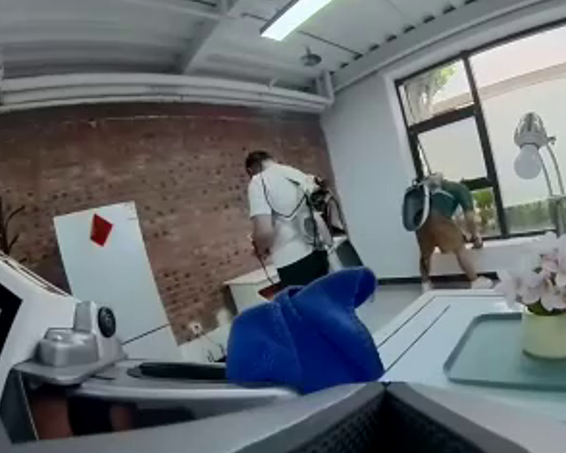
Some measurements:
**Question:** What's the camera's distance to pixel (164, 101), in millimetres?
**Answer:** 2838

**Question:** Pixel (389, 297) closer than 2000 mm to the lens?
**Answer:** no

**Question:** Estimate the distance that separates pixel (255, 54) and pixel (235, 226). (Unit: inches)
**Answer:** 71.3

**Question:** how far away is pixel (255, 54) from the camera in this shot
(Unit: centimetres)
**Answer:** 301.3

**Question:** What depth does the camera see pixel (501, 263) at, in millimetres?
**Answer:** 2424

